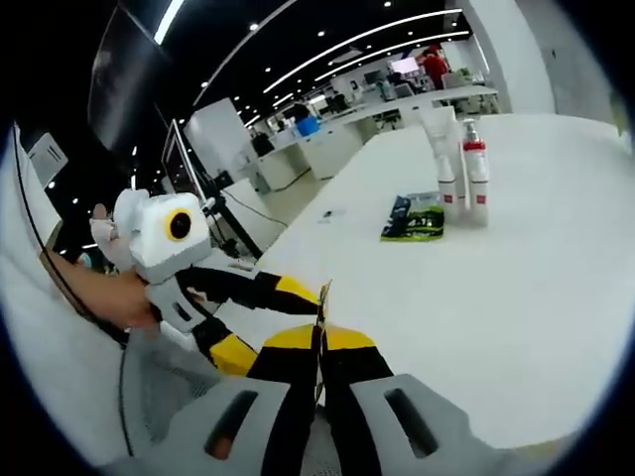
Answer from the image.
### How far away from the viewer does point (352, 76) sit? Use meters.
Point (352, 76) sits about 4.363 meters away.

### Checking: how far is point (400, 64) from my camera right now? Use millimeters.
Somewhere near 3266 millimeters.

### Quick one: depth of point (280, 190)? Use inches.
Roughly 147.7 inches from the viewpoint.

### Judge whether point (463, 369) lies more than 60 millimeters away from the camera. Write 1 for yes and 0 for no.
1

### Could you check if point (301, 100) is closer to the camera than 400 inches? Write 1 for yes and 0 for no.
1

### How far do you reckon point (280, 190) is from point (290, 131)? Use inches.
Approximately 44.1 inches.

